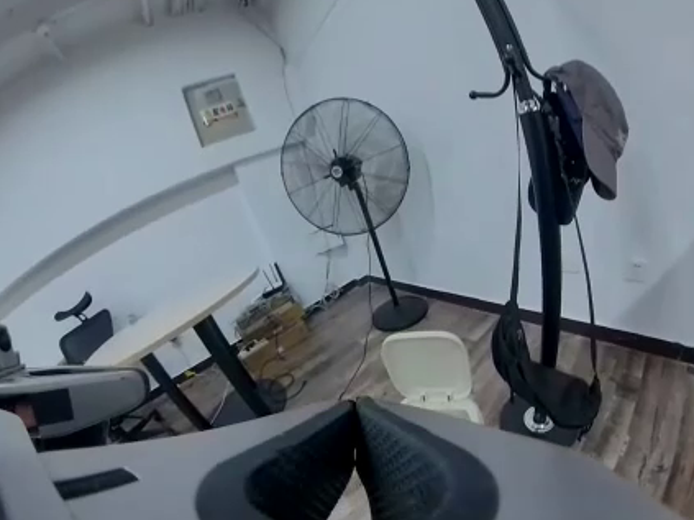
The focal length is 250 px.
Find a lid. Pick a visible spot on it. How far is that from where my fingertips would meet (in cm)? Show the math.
Where the fingertips would meet: at (336, 392), depth ≈ 10.7 cm
Lid: at (422, 363), depth ≈ 54.5 cm
Forward = object depth - fingertip depth = 54.5 - 10.7 = 43.8 cm
Right of the fingertips ≈ 17.0 cm
Down from the fingertips ≈ 15.0 cm
Total distance = √(forward² + right² + down²) = √(43.8² + 17.0² + 15.0²) = 49.3 cm
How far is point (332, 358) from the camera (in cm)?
165.5
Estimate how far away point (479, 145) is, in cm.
104.6
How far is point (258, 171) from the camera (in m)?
2.046
